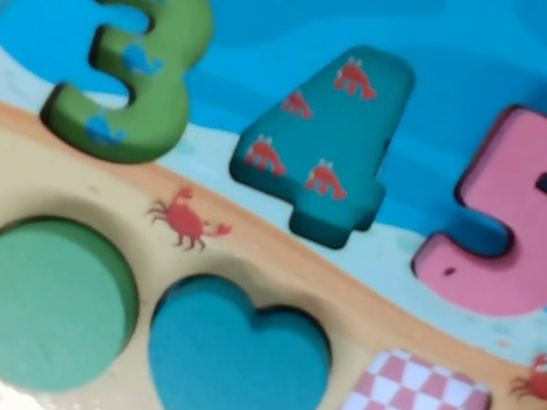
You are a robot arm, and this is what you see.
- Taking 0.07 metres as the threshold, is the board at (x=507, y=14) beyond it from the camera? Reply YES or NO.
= YES.
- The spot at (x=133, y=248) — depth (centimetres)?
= 15.1
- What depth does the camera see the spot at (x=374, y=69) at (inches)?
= 5.5
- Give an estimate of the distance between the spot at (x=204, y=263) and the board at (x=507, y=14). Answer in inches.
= 2.9
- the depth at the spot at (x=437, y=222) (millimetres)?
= 143
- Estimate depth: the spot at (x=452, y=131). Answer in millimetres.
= 139
